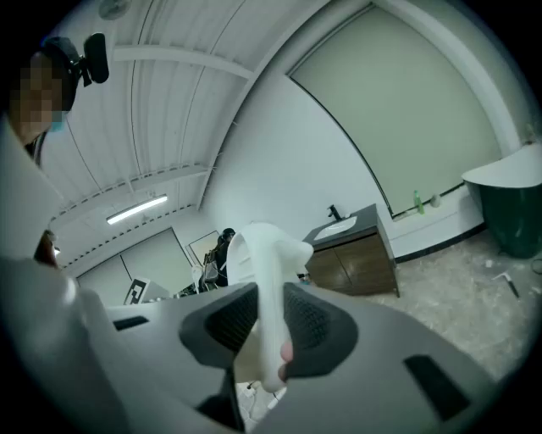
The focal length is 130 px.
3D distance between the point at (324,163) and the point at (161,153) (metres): 2.26
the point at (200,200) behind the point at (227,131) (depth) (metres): 1.30
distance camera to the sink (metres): 1.11
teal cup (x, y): Not in the image.
